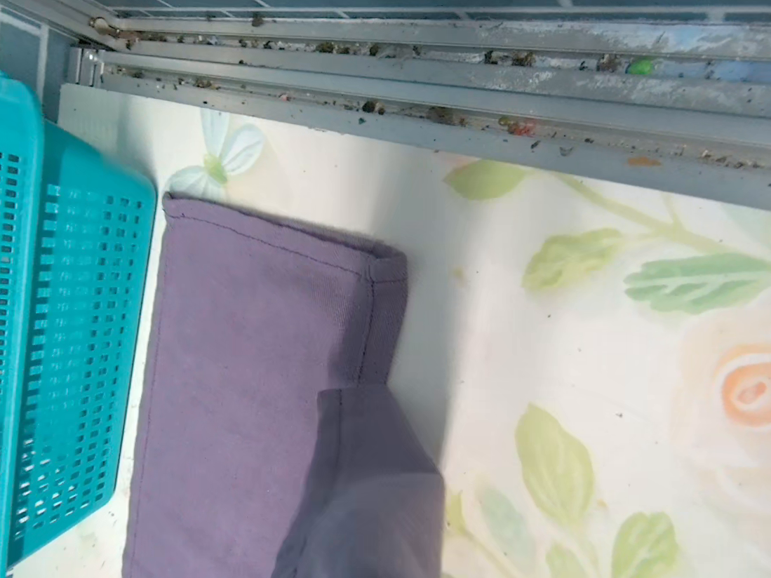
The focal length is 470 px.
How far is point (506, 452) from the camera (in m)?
0.233
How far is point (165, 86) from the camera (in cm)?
40.8
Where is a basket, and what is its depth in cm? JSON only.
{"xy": [31, 219], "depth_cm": 28.7}
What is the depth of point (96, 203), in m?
0.337
